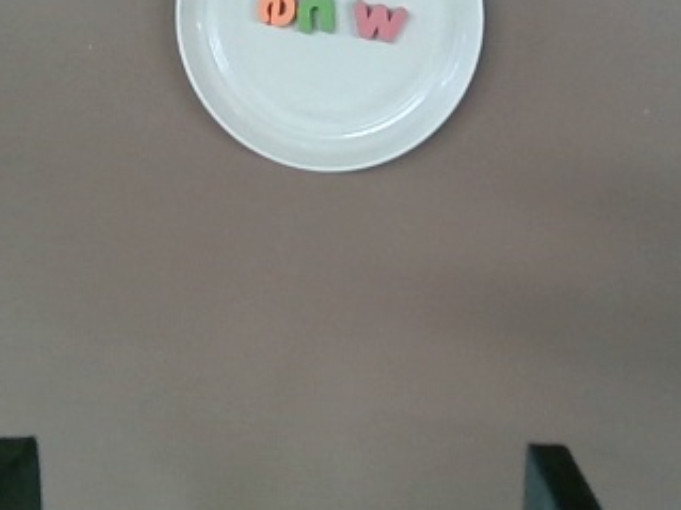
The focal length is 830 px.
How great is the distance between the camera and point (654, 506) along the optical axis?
26.53 inches

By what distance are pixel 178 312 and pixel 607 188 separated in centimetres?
32.8

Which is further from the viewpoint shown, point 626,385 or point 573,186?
point 626,385

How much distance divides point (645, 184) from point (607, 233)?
0.04 m

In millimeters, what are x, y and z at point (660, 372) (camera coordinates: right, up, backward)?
(240, -87, -630)

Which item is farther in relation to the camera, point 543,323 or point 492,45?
point 543,323

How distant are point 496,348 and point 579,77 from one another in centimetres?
21.0

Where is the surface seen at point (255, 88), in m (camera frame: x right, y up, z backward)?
(-0.058, 0.114, -0.558)

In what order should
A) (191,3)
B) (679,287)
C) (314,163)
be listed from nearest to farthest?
(191,3) < (314,163) < (679,287)

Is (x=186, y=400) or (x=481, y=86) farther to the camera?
(x=186, y=400)

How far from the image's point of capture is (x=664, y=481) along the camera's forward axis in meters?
0.66

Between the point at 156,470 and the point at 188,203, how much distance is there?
9.08 inches

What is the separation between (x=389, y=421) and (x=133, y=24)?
0.35 meters

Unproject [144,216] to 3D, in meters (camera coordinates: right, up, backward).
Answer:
(-0.143, 0.029, -0.606)

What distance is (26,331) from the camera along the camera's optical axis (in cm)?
64.7

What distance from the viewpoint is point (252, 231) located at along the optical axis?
60.5 centimetres

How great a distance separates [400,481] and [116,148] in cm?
34.1

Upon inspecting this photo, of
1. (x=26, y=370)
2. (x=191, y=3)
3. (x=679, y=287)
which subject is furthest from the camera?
(x=26, y=370)

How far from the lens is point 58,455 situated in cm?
68.8

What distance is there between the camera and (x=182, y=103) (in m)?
0.57

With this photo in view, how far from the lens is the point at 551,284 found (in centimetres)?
60.8

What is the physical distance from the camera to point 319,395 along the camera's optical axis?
0.65 meters

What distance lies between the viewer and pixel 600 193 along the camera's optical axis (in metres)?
0.58
